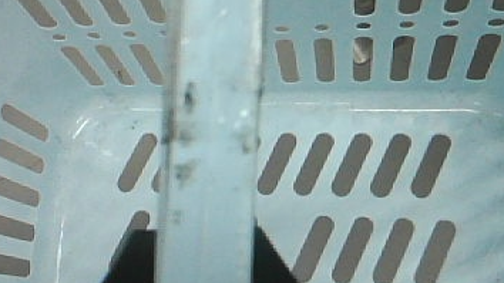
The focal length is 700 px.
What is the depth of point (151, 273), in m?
0.098
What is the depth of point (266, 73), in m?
0.340
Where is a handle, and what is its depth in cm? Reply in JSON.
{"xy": [215, 3], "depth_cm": 9.8}
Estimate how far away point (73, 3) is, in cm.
28.9
